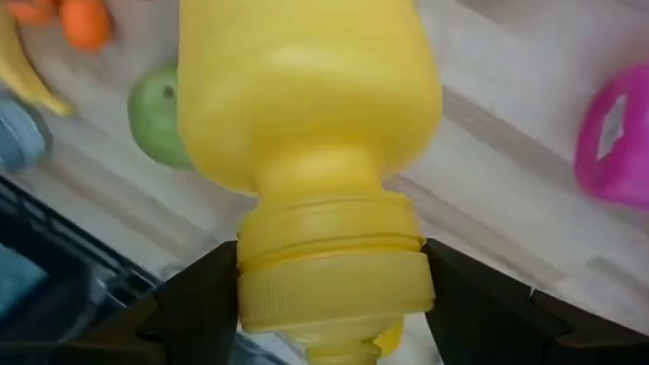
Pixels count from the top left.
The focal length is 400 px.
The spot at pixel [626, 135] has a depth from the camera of 19 centimetres.
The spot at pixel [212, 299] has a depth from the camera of 8 centimetres.
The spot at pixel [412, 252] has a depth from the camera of 8 centimetres.
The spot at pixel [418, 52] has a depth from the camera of 9 centimetres.
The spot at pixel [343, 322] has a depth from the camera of 8 centimetres.
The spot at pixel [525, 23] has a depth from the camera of 24 centimetres.
